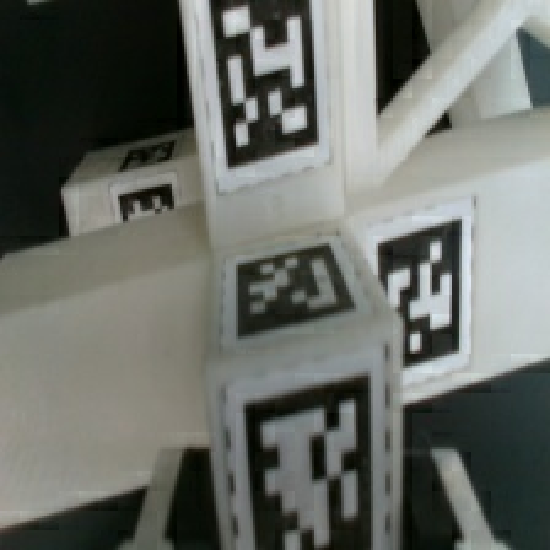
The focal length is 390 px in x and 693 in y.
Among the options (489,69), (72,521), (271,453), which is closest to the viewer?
(271,453)

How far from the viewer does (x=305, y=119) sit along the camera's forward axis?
0.082 metres

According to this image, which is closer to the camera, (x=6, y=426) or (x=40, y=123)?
(x=6, y=426)

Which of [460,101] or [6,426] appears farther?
[460,101]

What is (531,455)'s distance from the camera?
0.235 metres

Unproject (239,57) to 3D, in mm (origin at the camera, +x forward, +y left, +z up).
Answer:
(79, 8, 24)

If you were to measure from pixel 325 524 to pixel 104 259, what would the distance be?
6.2cm

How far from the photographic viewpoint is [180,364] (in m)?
0.088

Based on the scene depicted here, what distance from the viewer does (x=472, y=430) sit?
0.228 metres

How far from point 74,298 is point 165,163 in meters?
0.070

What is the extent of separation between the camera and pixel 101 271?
0.089 metres

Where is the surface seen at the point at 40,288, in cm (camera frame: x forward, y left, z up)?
(9.0, 5.5, -0.2)

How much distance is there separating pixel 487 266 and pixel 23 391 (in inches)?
4.29

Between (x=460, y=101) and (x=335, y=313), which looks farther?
(x=460, y=101)

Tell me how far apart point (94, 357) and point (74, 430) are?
0.040 ft

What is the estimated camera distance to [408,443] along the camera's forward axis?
225 millimetres

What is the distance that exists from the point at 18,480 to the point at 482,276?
114 millimetres

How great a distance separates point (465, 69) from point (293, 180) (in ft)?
0.149

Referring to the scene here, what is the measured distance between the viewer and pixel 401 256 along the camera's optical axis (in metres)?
0.090

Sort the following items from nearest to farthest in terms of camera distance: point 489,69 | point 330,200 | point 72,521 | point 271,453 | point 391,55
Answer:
point 271,453 < point 330,200 < point 489,69 < point 391,55 < point 72,521

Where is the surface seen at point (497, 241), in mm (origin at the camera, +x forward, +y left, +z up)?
(91, -51, 4)

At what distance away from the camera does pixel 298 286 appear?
0.231ft

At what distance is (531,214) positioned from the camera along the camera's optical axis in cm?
9.1
